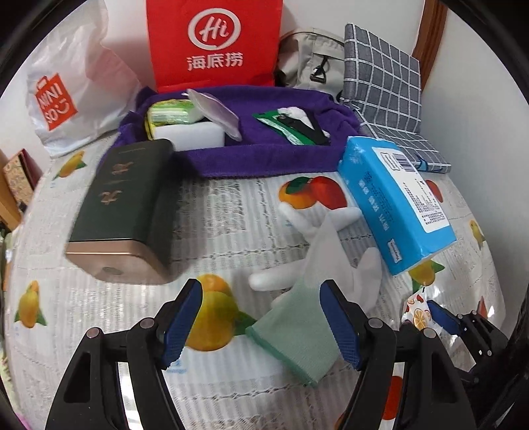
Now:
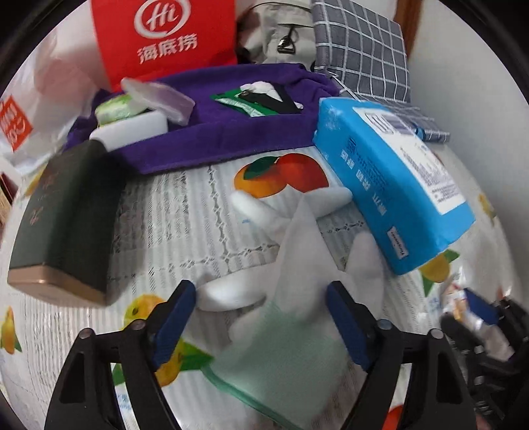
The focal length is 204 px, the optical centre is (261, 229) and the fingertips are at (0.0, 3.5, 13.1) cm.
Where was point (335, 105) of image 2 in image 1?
[359, 144]
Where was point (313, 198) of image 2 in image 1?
[335, 215]
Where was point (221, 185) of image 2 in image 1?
[268, 195]
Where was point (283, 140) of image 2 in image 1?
[316, 166]
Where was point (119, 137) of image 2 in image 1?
[183, 140]
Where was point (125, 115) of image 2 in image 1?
[184, 121]
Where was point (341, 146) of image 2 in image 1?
[360, 177]
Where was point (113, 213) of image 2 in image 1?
[173, 205]
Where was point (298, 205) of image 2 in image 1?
[324, 218]
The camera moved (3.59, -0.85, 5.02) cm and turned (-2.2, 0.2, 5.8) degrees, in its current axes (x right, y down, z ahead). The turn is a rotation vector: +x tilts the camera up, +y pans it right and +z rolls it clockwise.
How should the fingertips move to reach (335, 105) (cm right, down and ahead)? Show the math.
Same point in image 1: (359, 144)
Lens distortion: too large to triangulate
Depth ≈ 14.1 cm
Right of the camera ≈ 6.3 cm
Down from the camera ≈ -10.5 cm
From the fingertips = (right, down, depth) − fingertips = (6.3, -10.5, 14.1) − (0.0, 3.5, 13.1) = (6.3, -14.0, 1.0) cm
Between the fingers? no
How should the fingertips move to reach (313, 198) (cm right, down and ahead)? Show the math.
Same point in image 1: (335, 215)
Lens distortion: too large to triangulate
Depth ≈ 14.9 cm
Right of the camera ≈ 3.9 cm
Down from the camera ≈ -2.4 cm
From the fingertips = (right, down, depth) − fingertips = (3.9, -2.4, 14.9) − (0.0, 3.5, 13.1) = (3.9, -5.9, 1.8) cm
Between the fingers? no
